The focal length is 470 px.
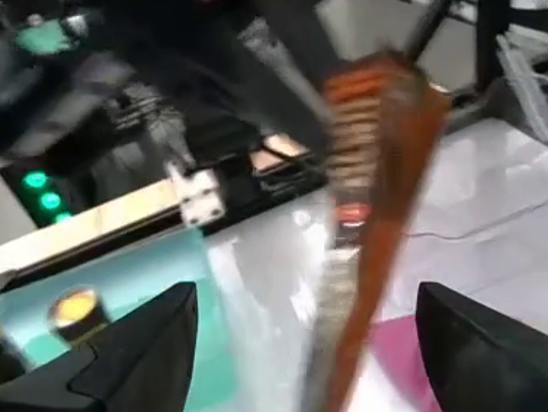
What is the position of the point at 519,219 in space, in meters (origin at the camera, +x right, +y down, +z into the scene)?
(0.259, 0.014, 0.497)

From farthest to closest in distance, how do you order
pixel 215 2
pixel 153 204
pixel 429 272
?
pixel 153 204 → pixel 429 272 → pixel 215 2

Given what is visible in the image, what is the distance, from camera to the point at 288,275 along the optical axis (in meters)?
0.518

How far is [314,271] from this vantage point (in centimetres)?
51.5

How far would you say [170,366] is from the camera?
8.2 cm

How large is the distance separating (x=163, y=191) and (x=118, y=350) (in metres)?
0.669

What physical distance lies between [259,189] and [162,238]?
0.491ft

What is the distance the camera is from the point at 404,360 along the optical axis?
37.4 centimetres

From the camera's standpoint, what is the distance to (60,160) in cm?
17.6

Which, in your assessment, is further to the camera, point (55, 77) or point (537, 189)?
point (537, 189)

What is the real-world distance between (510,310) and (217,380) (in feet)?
0.872

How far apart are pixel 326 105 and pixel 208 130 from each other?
0.457 m

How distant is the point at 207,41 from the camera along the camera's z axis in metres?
0.136

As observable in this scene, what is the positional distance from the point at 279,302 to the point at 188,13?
0.390m

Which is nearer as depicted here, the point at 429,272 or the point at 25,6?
the point at 429,272

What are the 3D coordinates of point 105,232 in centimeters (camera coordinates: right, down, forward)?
(-24.3, 3.8, 67.4)

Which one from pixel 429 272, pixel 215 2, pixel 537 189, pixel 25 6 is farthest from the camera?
pixel 25 6

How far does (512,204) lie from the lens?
51.6cm

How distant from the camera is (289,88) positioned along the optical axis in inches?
4.94

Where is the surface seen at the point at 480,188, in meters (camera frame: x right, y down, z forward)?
(0.240, -0.020, 0.550)

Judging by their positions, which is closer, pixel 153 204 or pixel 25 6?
pixel 153 204

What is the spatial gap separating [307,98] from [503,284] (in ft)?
1.277

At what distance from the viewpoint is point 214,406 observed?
1.352 feet
